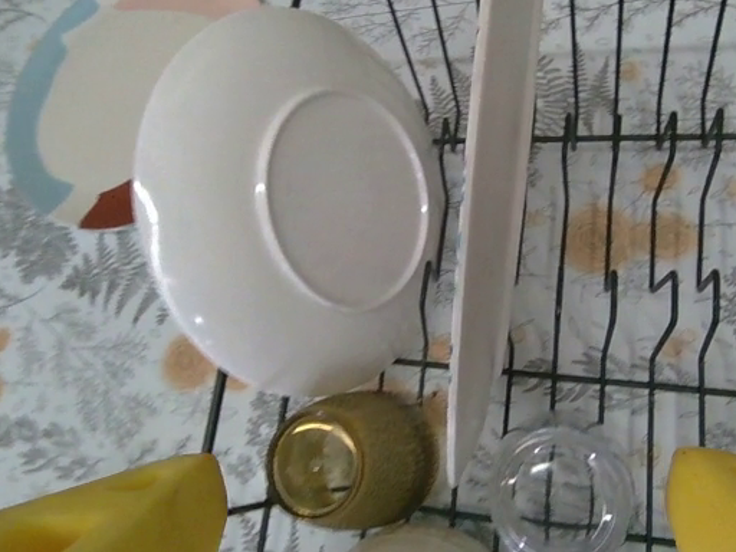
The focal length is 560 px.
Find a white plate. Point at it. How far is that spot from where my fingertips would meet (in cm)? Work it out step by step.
Where the fingertips would meet: at (445, 477), depth: about 9.3 cm
White plate: at (288, 203), depth: about 25.3 cm
Forward = object depth - fingertip depth = 25.3 - 9.3 = 16.0 cm
Right of the fingertips: about -6.9 cm
Down from the fingertips: about -6.3 cm
Total distance = sqrt(forward^2 + right^2 + down^2) = sqrt(16.0^2 + (-6.9)^2 + (-6.3)^2) = 18.5 cm
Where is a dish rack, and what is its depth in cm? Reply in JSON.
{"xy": [592, 112], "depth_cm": 37.7}
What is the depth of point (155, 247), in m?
0.220
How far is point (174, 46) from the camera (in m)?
0.477
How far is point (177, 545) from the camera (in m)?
0.079
